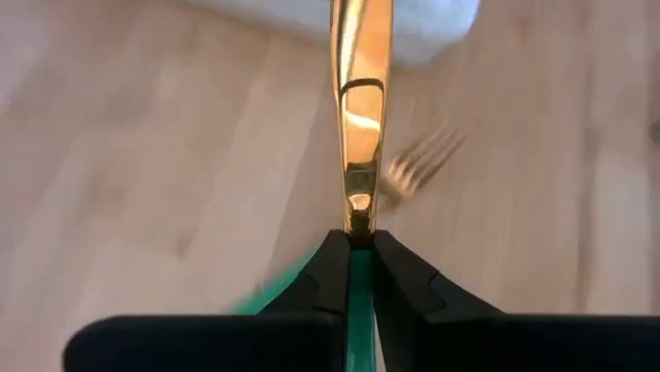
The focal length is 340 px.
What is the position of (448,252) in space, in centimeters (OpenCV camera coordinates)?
(7.0, 3.8, 20.3)

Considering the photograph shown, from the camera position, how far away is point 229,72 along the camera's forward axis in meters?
0.224

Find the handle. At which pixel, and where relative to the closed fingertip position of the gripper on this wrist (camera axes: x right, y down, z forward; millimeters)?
(359, 300), offset (-3, 10, -22)

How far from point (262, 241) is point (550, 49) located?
254 millimetres

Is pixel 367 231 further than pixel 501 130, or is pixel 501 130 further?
pixel 501 130

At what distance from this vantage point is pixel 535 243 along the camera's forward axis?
0.687 feet

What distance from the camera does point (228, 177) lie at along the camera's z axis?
8.06 inches

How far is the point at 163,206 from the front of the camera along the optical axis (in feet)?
0.646

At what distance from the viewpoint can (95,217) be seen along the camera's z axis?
19.2 cm

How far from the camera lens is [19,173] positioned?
19.5 centimetres

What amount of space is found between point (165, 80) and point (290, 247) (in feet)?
0.451

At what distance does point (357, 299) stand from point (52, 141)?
21.9cm

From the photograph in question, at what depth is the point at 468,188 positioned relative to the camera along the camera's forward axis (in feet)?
0.707

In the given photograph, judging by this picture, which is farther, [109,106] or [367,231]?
[109,106]

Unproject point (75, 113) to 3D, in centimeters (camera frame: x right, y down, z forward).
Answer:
(-16.1, -4.8, 20.8)

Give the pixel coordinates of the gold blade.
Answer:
(357, 223)

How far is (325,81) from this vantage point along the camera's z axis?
0.747ft

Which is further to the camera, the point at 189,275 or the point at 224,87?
the point at 224,87

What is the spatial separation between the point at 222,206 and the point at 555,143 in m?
0.226
